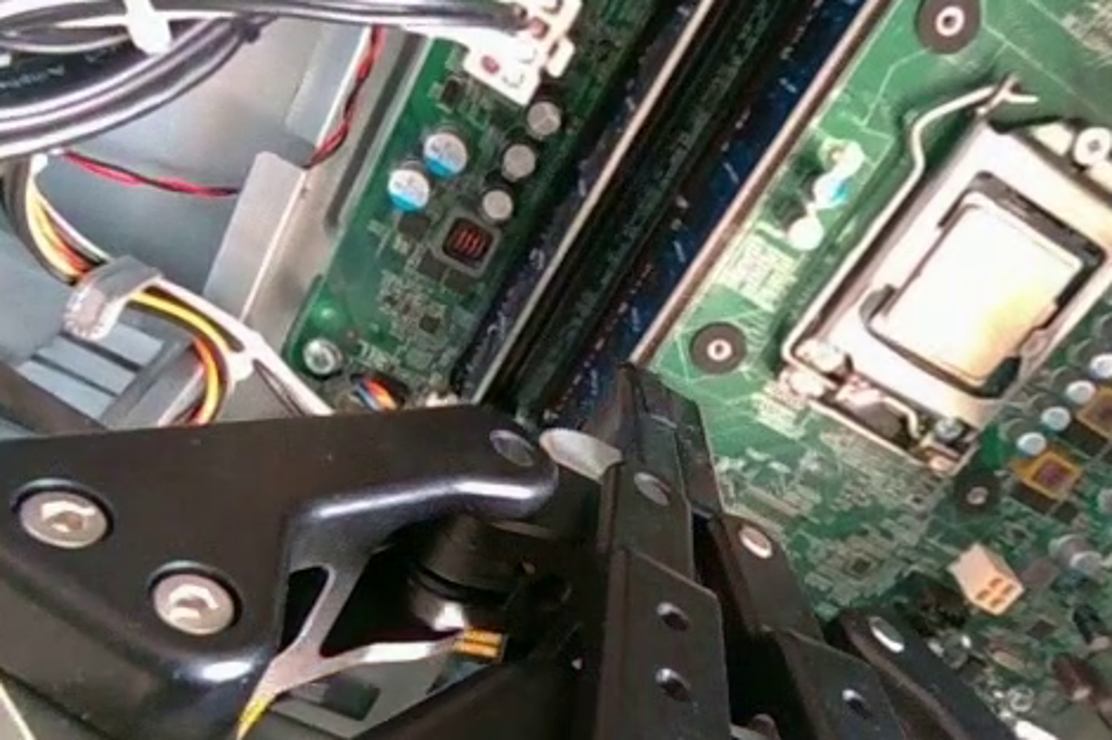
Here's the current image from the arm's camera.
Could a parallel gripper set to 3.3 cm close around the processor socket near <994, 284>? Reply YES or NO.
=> NO
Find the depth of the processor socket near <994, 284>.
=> Around 192 mm.
